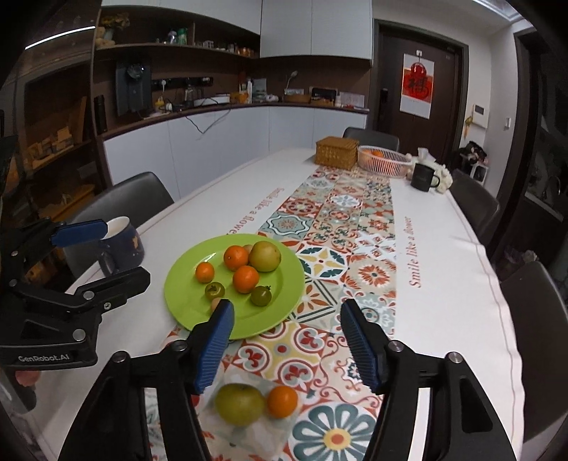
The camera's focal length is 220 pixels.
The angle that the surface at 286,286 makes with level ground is 20°.
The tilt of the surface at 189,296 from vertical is 70°.
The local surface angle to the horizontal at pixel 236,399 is 7°.
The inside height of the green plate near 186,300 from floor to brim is 1.6 centimeters.
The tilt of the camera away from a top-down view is 56°.
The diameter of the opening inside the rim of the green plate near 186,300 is 19.3 centimeters.
